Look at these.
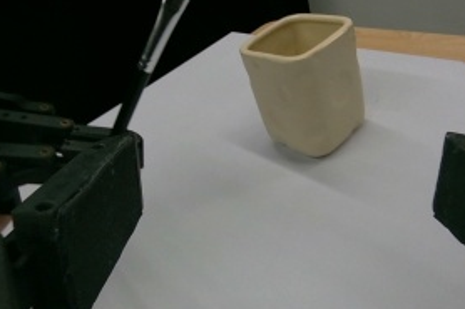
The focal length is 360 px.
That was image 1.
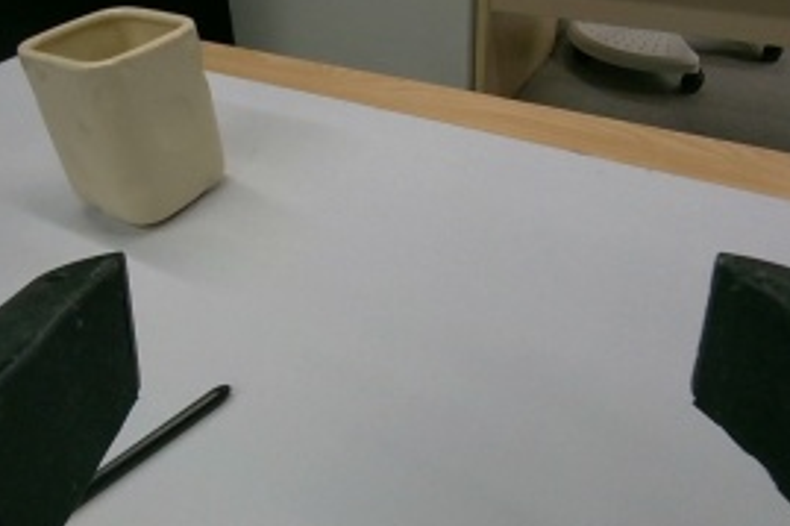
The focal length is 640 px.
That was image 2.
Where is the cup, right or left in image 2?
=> Left.
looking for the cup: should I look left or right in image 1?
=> Right.
